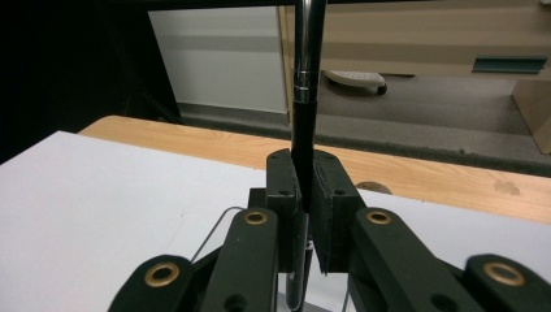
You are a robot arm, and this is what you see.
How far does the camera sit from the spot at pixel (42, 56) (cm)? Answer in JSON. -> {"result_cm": 112.5}
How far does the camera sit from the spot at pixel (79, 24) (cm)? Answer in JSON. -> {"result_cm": 122.9}
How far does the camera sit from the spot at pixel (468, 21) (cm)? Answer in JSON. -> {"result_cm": 104.3}
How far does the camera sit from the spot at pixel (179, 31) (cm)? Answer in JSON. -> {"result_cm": 143.7}
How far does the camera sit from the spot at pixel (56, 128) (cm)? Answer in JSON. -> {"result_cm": 122.1}
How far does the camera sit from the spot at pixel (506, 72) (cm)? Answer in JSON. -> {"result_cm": 107.8}
